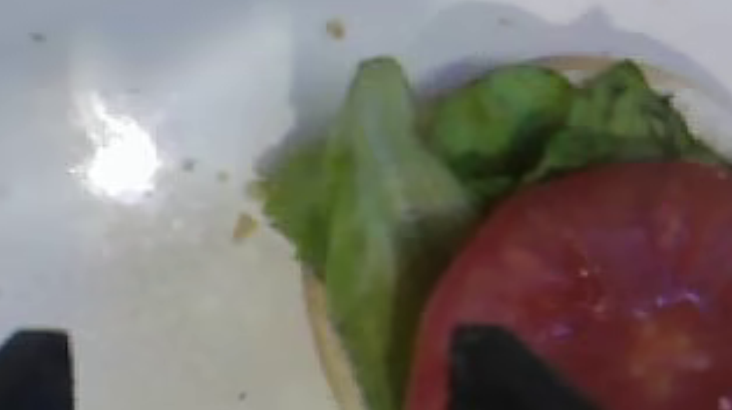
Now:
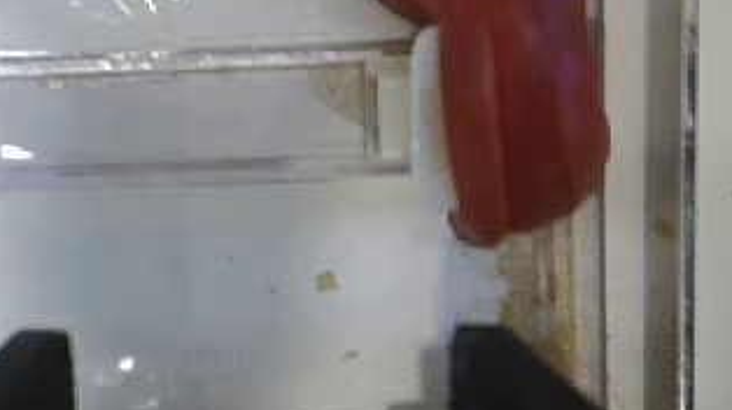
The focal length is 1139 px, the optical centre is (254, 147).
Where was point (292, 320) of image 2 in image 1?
out of view
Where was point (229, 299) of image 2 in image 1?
out of view
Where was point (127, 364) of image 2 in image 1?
out of view
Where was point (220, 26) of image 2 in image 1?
out of view
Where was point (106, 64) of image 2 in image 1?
out of view
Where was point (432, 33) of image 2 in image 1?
out of view
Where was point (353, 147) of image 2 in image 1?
out of view
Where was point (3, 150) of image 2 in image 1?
out of view
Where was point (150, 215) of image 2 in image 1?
out of view
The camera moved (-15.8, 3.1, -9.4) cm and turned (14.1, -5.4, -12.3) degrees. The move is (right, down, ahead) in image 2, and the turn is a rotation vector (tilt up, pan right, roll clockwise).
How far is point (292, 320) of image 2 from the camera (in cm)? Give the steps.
Match in image 1: out of view, so can't triangulate
Depth ≈ 28.9 cm
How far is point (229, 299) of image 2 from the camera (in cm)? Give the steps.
Match in image 1: out of view, so can't triangulate
Depth ≈ 28.8 cm
